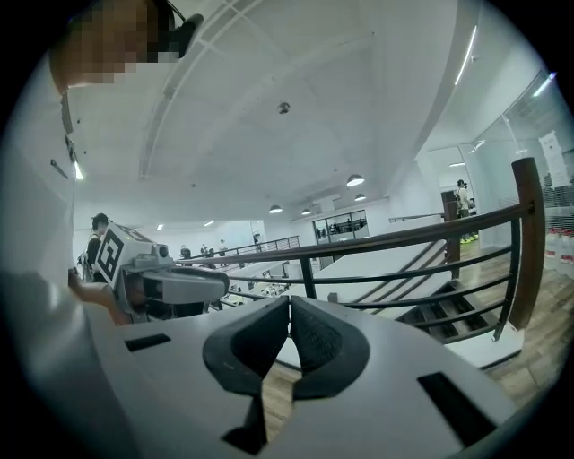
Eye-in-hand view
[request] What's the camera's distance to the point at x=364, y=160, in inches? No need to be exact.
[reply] Around 137 inches.
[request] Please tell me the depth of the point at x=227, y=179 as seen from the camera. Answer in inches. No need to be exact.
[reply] It's roughly 138 inches from the lens.
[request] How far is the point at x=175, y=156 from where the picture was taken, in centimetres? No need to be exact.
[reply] It's 224 centimetres away.
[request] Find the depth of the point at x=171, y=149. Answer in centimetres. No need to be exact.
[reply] The depth is 205 centimetres.
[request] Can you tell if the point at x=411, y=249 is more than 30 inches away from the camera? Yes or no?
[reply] yes
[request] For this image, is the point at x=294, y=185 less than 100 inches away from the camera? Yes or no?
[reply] no
